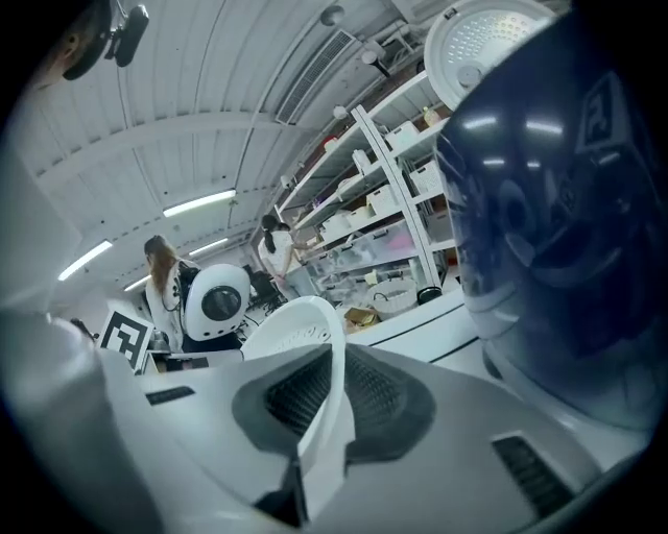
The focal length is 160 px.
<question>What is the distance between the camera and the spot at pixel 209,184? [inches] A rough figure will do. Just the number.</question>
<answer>79</answer>
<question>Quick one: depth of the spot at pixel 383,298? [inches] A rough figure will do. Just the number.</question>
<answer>45</answer>
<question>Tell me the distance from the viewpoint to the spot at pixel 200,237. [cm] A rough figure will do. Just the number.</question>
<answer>353</answer>
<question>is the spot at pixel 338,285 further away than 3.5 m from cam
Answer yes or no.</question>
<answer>no</answer>
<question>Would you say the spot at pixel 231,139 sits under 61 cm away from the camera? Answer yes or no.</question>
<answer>no</answer>
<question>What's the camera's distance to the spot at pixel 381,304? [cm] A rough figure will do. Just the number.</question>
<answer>115</answer>
